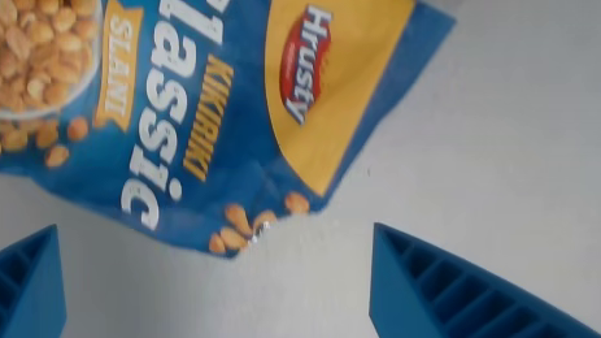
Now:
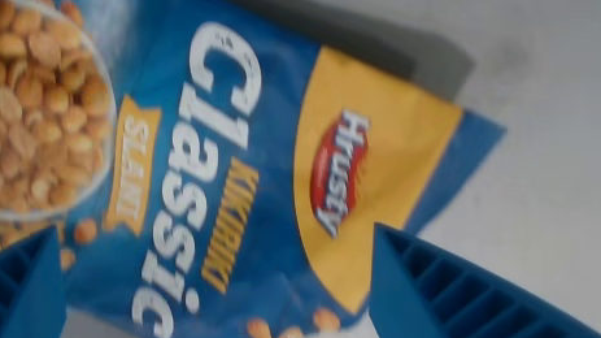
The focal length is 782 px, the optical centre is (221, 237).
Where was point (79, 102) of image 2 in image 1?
[69, 3]
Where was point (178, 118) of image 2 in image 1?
[159, 17]
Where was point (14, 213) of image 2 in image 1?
[13, 112]
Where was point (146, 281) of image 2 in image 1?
[133, 173]
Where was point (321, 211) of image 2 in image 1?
[290, 101]
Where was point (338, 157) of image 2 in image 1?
[304, 50]
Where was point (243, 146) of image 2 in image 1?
[218, 42]
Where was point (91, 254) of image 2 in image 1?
[83, 149]
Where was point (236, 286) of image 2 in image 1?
[215, 174]
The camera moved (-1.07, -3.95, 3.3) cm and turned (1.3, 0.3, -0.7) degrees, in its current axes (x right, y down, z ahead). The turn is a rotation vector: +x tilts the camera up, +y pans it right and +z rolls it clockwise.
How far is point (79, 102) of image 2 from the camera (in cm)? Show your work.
Same point in image 1: (69, 3)
Lens distortion: small
Without the rotation = (69, 3) rotated by (-1.3, -0.3, 0.7) degrees = (68, 20)
Shift in y = 20 - 102 = -82 px
Pixels from centre = 20 - 237 = -217 px
Depth = (focal length × move down - pixels from centre × move ahead) / shift = (782 × (-3.95) - (-217) × 3.3) / (-82) = (-3088.9 - (-716.1)) / (-82) = -2372.8 / (-82) = 28.9 cm
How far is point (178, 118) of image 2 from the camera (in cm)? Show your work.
Same point in image 1: (159, 17)
Lens distortion: small
Without the rotation = (159, 17) rotated by (-1.3, -0.3, 0.7) degrees = (158, 35)
Shift in y = 35 - 118 = -83 px
Pixels from centre = 35 - 237 = -202 px
Depth = (focal length × move down - pixels from centre × move ahead) / shift = (782 × (-3.95) - (-202) × 3.3) / (-83) = (-3088.9 - (-666.6)) / (-83) = -2422.3 / (-83) = 29.2 cm
